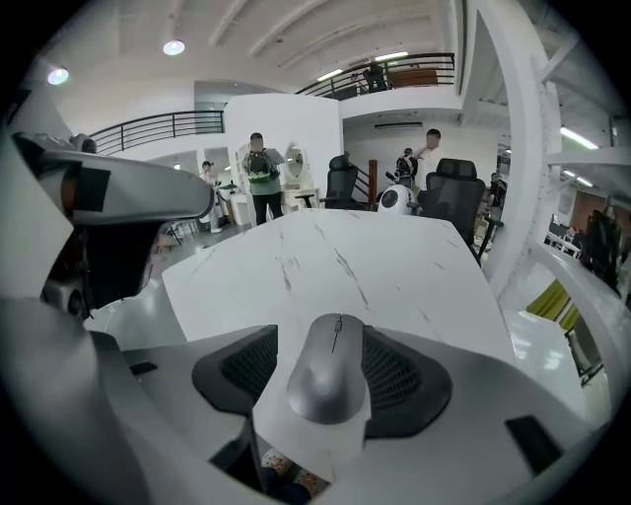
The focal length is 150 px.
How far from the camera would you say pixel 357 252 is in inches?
12.55

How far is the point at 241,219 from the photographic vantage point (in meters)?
3.331

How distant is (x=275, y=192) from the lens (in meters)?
2.041

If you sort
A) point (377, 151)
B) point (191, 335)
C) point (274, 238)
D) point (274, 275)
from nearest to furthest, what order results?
point (191, 335) < point (274, 275) < point (274, 238) < point (377, 151)

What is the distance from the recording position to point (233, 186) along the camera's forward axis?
3474 mm

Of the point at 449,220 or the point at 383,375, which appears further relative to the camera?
the point at 449,220

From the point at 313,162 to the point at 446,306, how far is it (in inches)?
94.77

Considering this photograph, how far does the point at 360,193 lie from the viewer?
3604mm

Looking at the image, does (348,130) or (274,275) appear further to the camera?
(348,130)

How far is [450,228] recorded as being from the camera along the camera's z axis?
392 mm

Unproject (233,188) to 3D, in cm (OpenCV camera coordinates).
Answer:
(-222.9, -177.0, 350.2)

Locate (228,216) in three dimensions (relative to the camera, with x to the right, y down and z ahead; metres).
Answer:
(-2.392, -1.048, 3.639)

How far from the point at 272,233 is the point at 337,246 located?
0.794 feet

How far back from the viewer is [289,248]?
0.369m

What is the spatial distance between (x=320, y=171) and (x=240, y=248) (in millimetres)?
2069

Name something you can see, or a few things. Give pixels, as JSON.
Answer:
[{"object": "grey computer mouse", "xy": [330, 371]}]

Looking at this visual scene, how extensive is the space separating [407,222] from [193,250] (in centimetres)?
344.6

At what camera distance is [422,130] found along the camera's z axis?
7.624 feet
